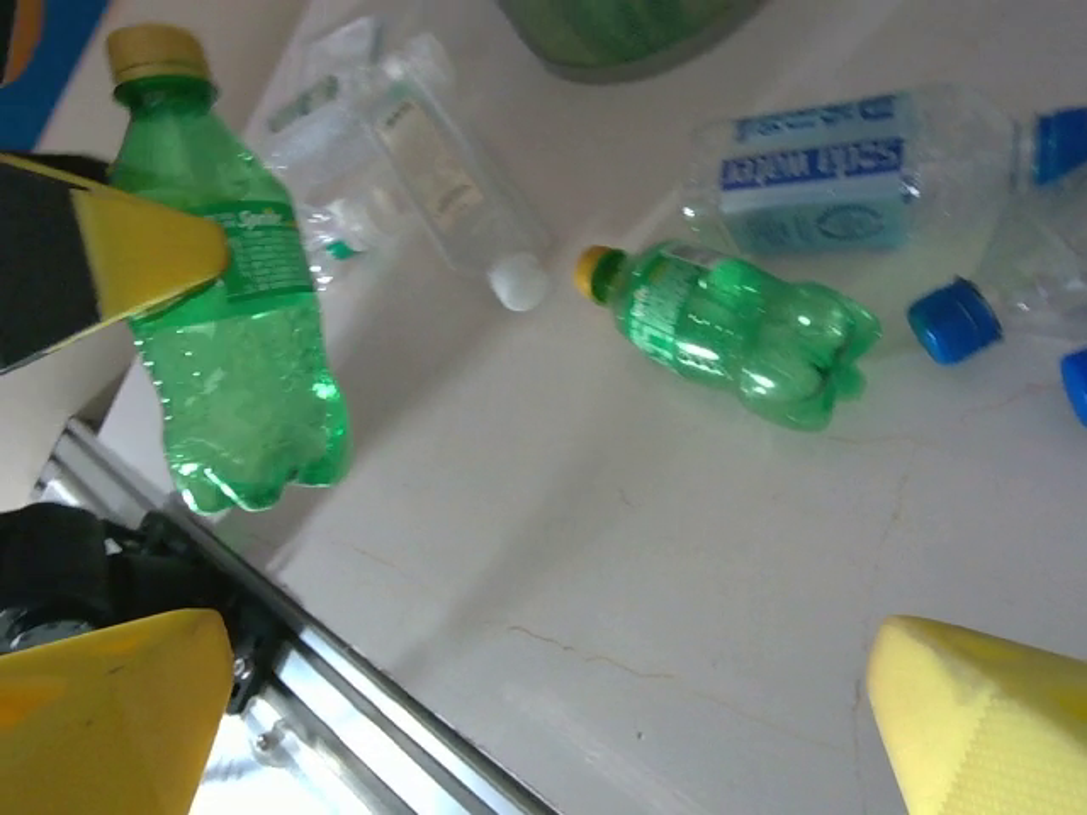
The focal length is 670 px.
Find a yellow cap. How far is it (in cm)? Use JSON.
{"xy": [153, 50], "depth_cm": 21.1}
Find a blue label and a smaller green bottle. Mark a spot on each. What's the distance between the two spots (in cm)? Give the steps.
Blue label: pixel (873, 157), depth ≈ 27.7 cm
Smaller green bottle: pixel (744, 331), depth ≈ 28.4 cm
Gap across the image ≈ 9.0 cm
Depth gap = 28.4 − 27.7 = 0.7 cm
Distance = √(gap across the image² + depth gap²) = √(9.0² + 0.7²) = 9.0 cm
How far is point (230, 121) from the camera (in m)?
0.708
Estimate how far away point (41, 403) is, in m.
0.660
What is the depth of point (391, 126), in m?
0.448
